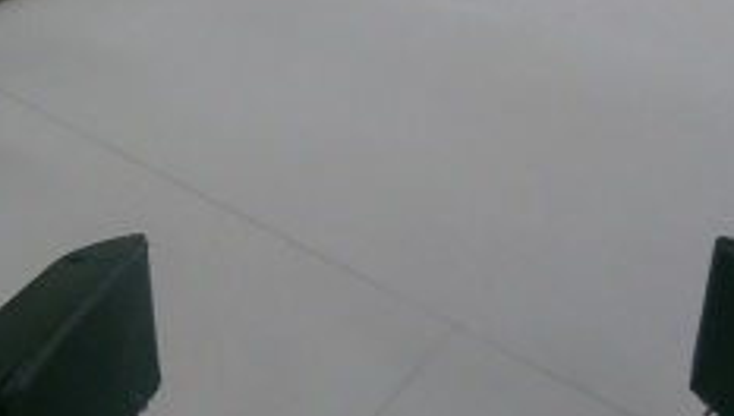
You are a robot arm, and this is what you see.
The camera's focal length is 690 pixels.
Measured from the camera, point (275, 26) is thirty-seven centimetres away.
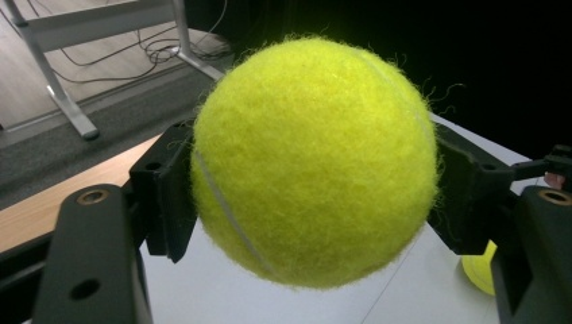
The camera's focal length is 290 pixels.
Measured from the camera, point (23, 147) is one hundred thirty centimetres away.
